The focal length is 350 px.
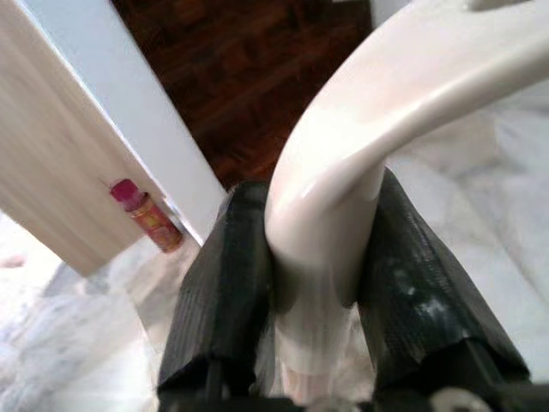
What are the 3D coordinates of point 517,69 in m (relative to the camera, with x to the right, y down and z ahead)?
(0.046, -0.025, 0.066)

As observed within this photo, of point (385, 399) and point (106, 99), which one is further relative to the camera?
point (106, 99)

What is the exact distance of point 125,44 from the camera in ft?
2.500

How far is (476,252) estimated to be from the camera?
847 millimetres

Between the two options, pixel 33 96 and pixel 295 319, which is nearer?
pixel 295 319

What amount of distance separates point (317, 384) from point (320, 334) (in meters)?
0.032

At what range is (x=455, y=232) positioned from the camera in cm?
89.5

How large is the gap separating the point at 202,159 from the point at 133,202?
1.101 feet

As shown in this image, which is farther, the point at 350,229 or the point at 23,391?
the point at 23,391

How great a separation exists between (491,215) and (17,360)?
4.982ft

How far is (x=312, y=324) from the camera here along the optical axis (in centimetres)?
8.1

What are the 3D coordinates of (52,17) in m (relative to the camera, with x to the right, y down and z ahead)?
(-0.434, -0.357, 0.680)

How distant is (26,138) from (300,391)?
1252mm

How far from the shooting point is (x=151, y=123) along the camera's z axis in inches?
33.76

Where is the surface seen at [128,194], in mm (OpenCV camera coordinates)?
(-472, -20, 1118)

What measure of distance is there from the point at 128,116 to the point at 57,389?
0.805 metres

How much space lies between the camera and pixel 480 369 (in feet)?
0.228

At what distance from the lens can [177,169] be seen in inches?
36.74

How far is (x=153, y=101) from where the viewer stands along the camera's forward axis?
841 millimetres

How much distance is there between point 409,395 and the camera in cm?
7.7

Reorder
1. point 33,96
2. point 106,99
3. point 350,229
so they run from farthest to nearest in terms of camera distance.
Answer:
point 33,96 > point 106,99 > point 350,229

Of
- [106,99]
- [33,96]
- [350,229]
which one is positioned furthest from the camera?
[33,96]

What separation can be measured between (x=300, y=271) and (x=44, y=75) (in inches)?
48.75
